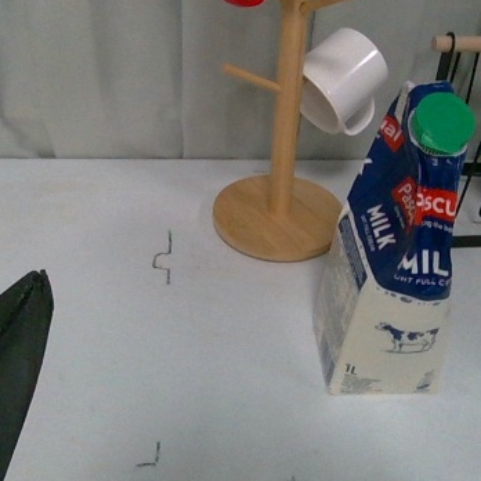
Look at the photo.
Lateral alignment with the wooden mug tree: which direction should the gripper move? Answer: right
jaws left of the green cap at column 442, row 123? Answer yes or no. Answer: yes
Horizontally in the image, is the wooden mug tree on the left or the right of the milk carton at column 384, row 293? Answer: left
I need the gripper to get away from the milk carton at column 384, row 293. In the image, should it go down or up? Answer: up
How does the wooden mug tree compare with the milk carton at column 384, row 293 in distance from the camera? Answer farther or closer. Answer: farther
